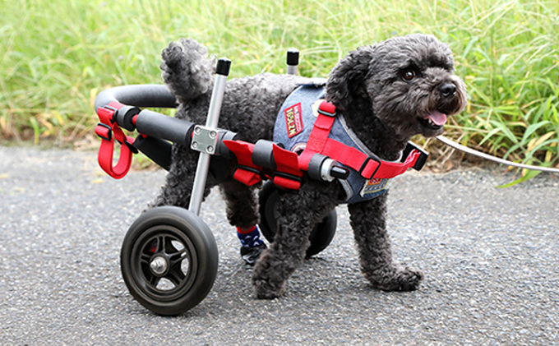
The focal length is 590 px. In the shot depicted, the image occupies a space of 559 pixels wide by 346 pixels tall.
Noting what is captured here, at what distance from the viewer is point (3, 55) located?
6992 millimetres

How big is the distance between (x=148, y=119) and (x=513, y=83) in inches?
122

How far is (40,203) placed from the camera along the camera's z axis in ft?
15.1

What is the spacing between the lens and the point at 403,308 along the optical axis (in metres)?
2.56

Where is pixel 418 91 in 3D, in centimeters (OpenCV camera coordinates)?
(52, -30, 220)

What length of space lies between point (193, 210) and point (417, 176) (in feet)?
8.36

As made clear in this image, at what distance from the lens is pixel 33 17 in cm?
738

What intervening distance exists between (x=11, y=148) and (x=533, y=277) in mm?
5586

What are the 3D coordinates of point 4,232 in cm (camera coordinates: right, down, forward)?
(-182, 39, 392)

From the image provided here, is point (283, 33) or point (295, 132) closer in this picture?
point (295, 132)

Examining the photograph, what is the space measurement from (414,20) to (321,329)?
132 inches

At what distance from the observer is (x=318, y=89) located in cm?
255

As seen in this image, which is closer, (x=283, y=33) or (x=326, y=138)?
(x=326, y=138)

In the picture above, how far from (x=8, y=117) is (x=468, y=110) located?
5045 millimetres

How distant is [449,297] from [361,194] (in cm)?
66

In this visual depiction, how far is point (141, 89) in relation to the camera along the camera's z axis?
2992mm

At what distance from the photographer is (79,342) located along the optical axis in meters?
2.34

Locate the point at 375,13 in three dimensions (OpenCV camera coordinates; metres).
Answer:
(0.82, -1.37, 5.09)

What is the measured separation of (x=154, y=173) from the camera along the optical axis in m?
5.34

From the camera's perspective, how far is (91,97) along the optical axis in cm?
626

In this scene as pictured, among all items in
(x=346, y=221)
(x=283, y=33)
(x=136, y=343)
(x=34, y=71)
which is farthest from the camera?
(x=34, y=71)

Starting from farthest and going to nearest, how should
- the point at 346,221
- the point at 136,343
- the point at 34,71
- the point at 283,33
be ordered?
the point at 34,71 → the point at 283,33 → the point at 346,221 → the point at 136,343

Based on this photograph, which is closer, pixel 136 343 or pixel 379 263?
pixel 136 343
